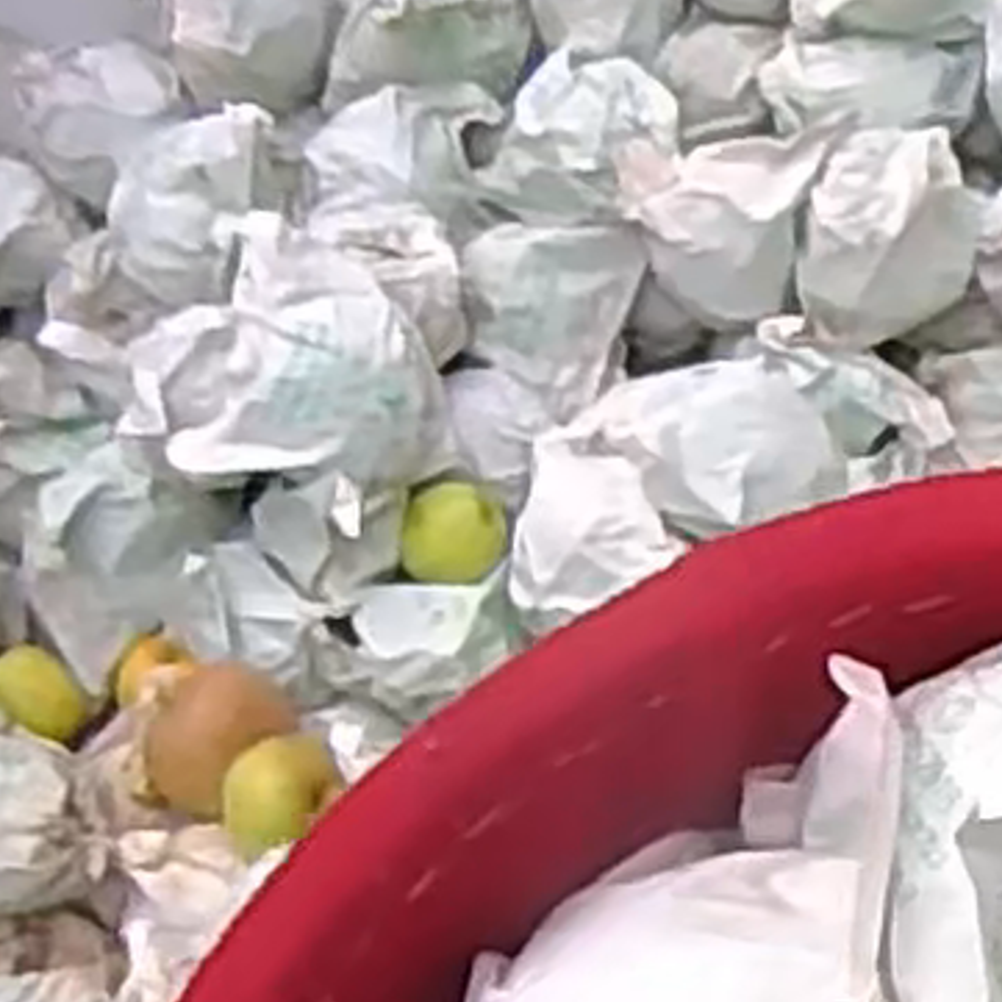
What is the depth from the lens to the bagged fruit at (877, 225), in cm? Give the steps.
Edge pixels: (872, 129), (872, 347)
True size across the line of sight ≈ 11.1 cm
Size in pixels = 347 - 129 = 218 px
Focal length ≈ 1980 px
Depth = focal length * true size / size in pixels = 1980 * 11.1 / 218 = 100.8 cm
